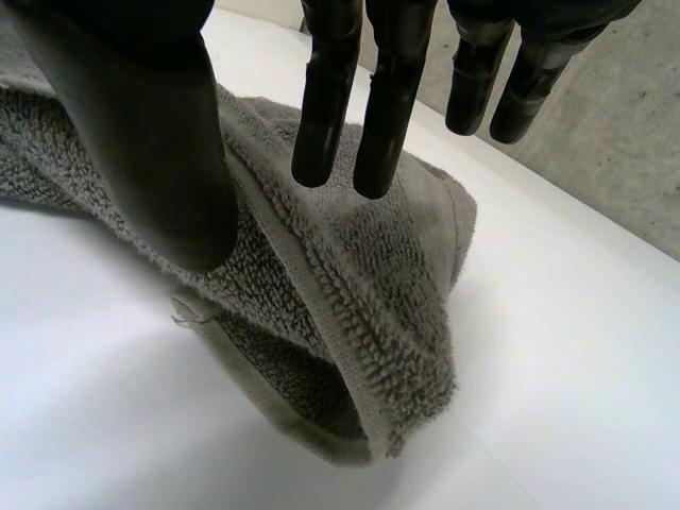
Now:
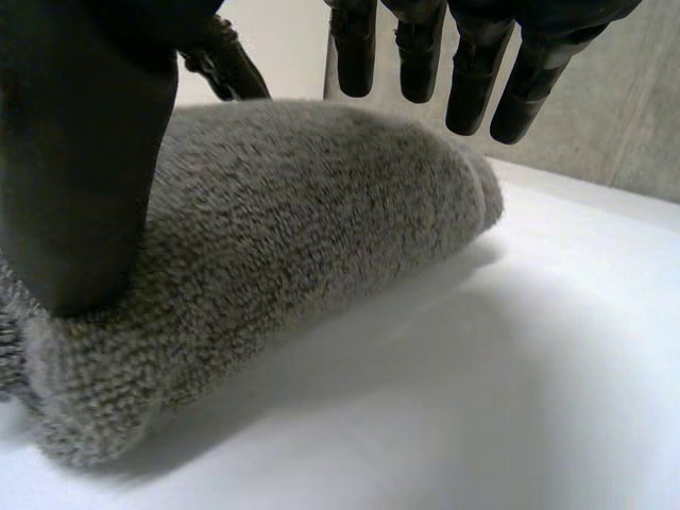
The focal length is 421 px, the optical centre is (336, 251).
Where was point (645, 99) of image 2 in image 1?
[559, 96]
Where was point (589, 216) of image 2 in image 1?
[487, 176]
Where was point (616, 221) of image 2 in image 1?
[505, 185]
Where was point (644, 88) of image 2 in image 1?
[561, 87]
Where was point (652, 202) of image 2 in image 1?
[539, 179]
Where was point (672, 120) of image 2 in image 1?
[571, 119]
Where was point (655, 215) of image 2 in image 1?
[534, 188]
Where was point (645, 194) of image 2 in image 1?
[537, 173]
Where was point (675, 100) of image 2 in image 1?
[577, 104]
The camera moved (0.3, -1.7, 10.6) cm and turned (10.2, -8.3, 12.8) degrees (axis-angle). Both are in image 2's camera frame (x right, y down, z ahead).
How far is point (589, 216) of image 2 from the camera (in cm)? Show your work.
In image 1: (487, 176)
Lens distortion: small
With the camera's turn undone = (487, 176) rotated by (-10.2, 8.3, -12.8) degrees = (542, 209)
Shift in x = 542 - 589 = -47 px
Pixels from centre = 542 - 336 = 206 px
Depth = (focal length * move right - pixels from centre * move ahead) / shift = (421 * 0.3 - 206 * 10.6) / (-47) = (126.3 - 2183.6) / (-47) = -2057.3 / (-47) = 43.8 cm
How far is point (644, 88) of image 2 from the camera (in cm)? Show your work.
In image 1: (561, 87)
Lens distortion: small
With the camera's turn undone = (561, 87) rotated by (-10.2, 8.3, -12.8) degrees = (592, 106)
Shift in x = 592 - 644 = -52 px
Pixels from centre = 592 - 336 = 256 px
Depth = (focal length * move right - pixels from centre * move ahead) / shift = (421 * 0.3 - 256 * 10.6) / (-52) = (126.3 - 2713.6) / (-52) = -2587.3 / (-52) = 49.8 cm
